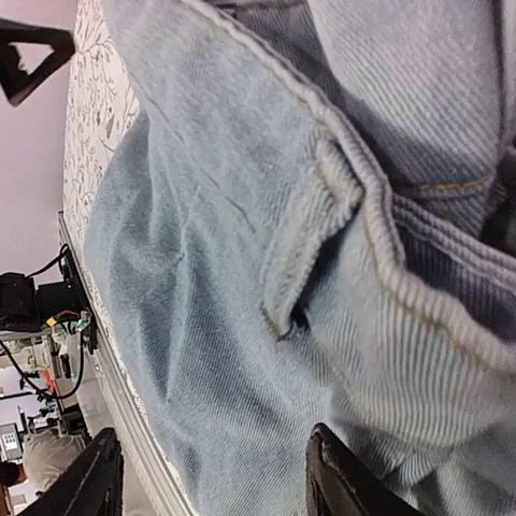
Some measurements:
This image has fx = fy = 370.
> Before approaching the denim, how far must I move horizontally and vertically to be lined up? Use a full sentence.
Lining up the fingers on the denim means moving them 0.018 metres right and 0.063 metres up.
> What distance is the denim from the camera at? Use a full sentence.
As far as I can tell, the denim is 0.062 metres from the camera.
